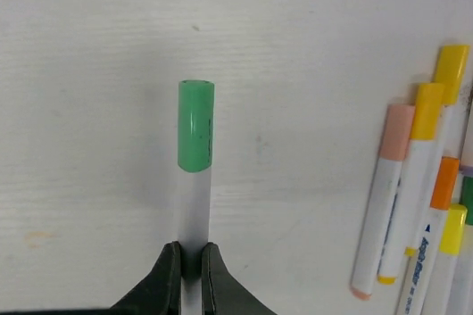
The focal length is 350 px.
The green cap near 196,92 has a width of 0.4 inches.
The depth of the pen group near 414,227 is 8.2 inches.
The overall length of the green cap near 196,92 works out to 1.2 inches.
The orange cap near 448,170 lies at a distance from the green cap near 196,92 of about 6.8 inches.
